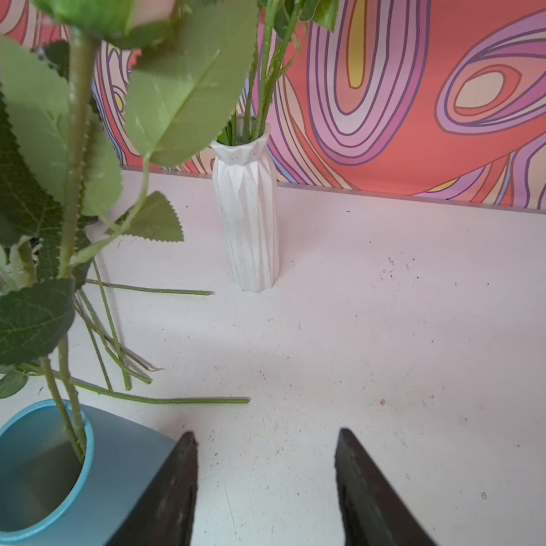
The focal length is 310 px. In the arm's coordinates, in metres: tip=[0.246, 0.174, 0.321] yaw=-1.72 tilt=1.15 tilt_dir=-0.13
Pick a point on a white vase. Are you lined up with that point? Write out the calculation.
White vase: pixel (249, 223)
Going straight down, the gripper lands at: (279, 515)
Gap right in the picture ≈ -0.030 m
Gap up in the picture ≈ 0.280 m
Picture right, in the arm's axes = (cos(yaw), sin(yaw)) = (cos(-1.72), sin(-1.72)) = (-0.149, -0.989)
Picture up, in the arm's axes = (-sin(yaw), cos(yaw)) = (0.989, -0.149)
Move = gap right × picture right + gap up × picture up = -0.030 × (-0.149, -0.989) + 0.280 × (0.989, -0.149) = (0.281, -0.012) m
Goal = tip + move = (0.246, 0.174) + (0.281, -0.012) = (0.527, 0.162) m
Distance to move = √(0.281² + (-0.012)²) = 0.281 m
Lined up (within 0.02 m)? 0.281 ≥ 0.02, so no
